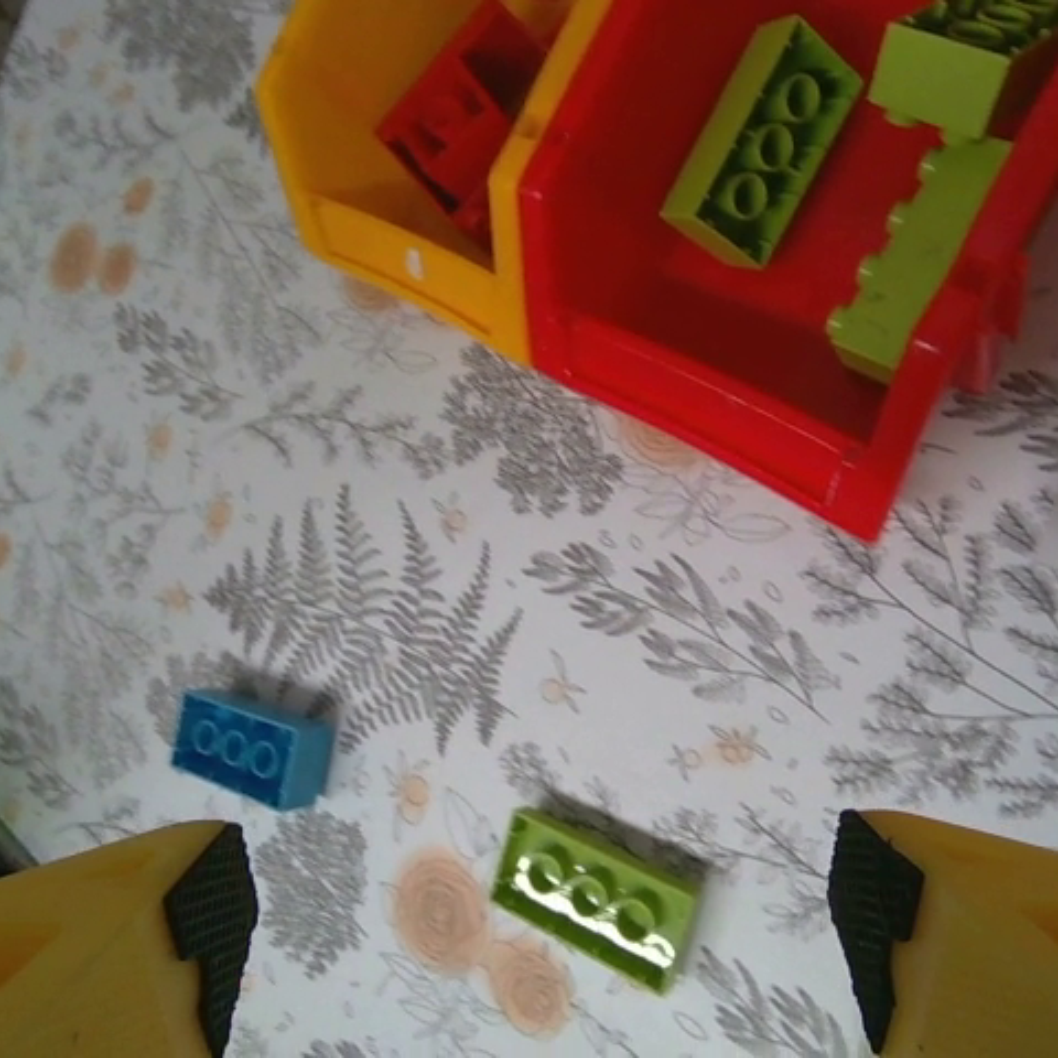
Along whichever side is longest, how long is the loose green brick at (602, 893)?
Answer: 6.6 centimetres
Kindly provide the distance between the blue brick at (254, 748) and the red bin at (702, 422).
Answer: 20.7 centimetres
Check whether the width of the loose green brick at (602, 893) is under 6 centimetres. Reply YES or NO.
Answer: YES
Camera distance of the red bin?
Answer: 24.2 centimetres
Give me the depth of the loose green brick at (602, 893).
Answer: 26.5 centimetres
